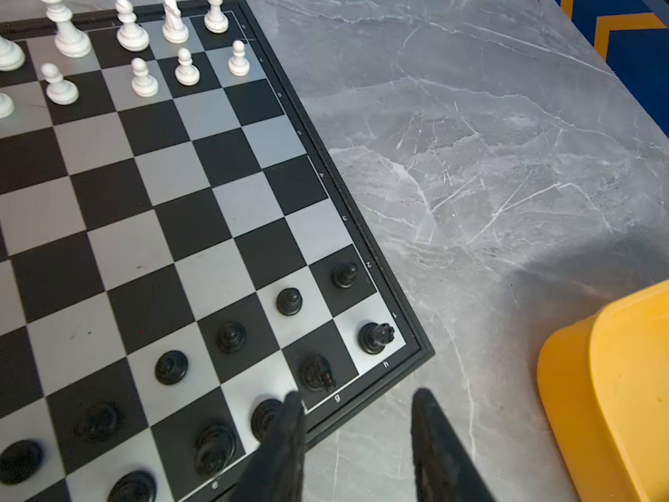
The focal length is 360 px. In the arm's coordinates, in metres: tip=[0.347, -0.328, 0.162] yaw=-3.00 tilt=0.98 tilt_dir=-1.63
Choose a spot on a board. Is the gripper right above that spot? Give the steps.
Board: pixel (172, 180)
Where the gripper would land: (287, 411)
Error right in the picture: about -0.087 m
Error up in the picture: about 0.125 m
Picture right, in the arm's axes = (cos(yaw), sin(yaw)) = (cos(-3.00), sin(-3.00)) = (-0.990, -0.141)
Picture up, in the arm's axes = (-sin(yaw), cos(yaw)) = (0.141, -0.990)
Move = error right * picture right + error up * picture up = -0.087 * (-0.990, -0.141) + 0.125 * (0.141, -0.990) = (0.104, -0.111) m
New position = tip + move = (0.347, -0.328) + (0.104, -0.111) = (0.451, -0.439) m
Length of the move = sqrt(0.104^2 + (-0.111)^2) = 0.152 m
Lined up (within 0.02 m)? 0.152 >= 0.02, so no
